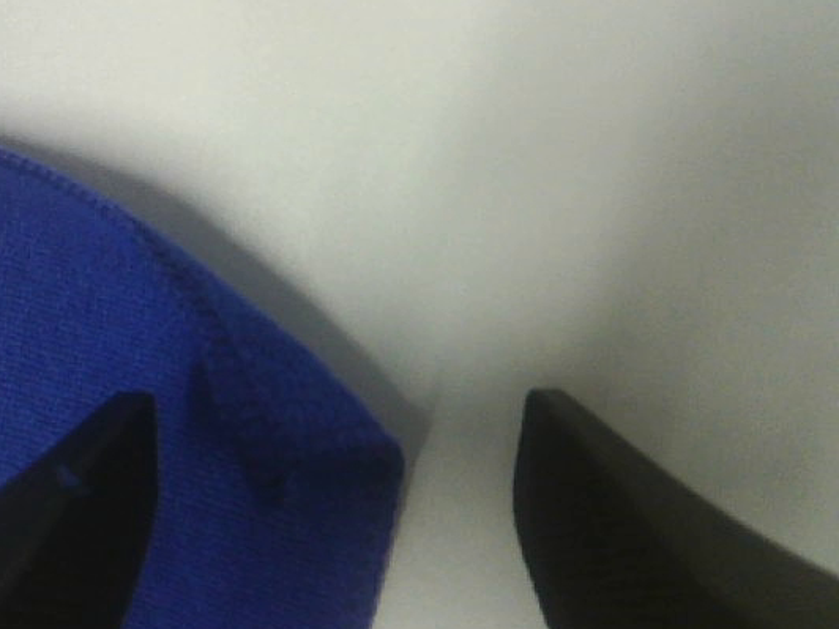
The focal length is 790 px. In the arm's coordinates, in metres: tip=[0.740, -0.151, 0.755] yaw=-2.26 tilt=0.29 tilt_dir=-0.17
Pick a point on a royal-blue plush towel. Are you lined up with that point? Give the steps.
Royal-blue plush towel: at (87, 453)
Going straight down, the gripper lands at: (336, 448)
Offset right in the image ≈ -0.026 m
Offset up in the image ≈ 0.008 m
Image right, in the arm's axes = (cos(yaw), sin(yaw)) = (cos(-2.26), sin(-2.26)) = (-0.636, -0.772)
Image up, in the arm's axes = (-sin(yaw), cos(yaw)) = (0.772, -0.636)
Move = offset right × image right + offset up × image up = -0.026 × (-0.636, -0.772) + 0.008 × (0.772, -0.636) = (0.023, 0.015) m
Goal = tip + move = (0.740, -0.151) + (0.023, 0.015) = (0.763, -0.136) m
Length of the move = √(0.023² + 0.015²) = 0.027 m
Lined up (within 0.02 m)? 0.027 ≥ 0.02, so no
